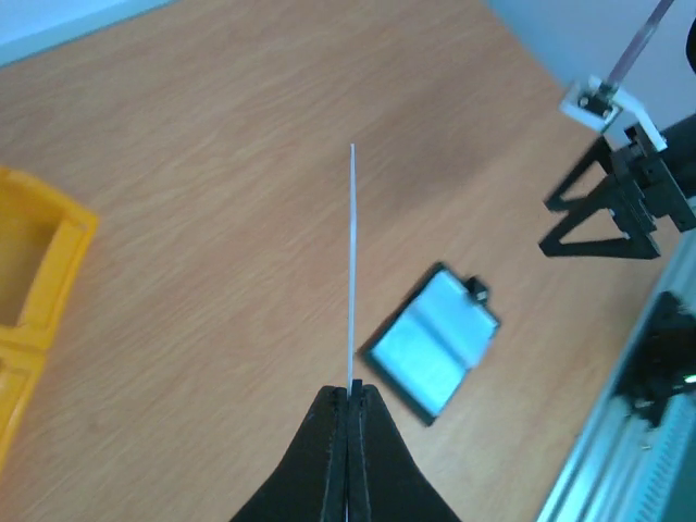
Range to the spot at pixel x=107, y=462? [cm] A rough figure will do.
34 centimeters or so.

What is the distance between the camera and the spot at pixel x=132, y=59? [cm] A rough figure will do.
Somewhere near 46 centimeters.

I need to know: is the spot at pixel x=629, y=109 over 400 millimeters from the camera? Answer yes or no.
No

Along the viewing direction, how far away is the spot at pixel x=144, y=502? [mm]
I'd say 338 millimeters.

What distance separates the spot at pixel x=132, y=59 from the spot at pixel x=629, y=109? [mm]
About 478 millimeters, straight-line.

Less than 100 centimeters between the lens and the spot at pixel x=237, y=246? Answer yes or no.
Yes

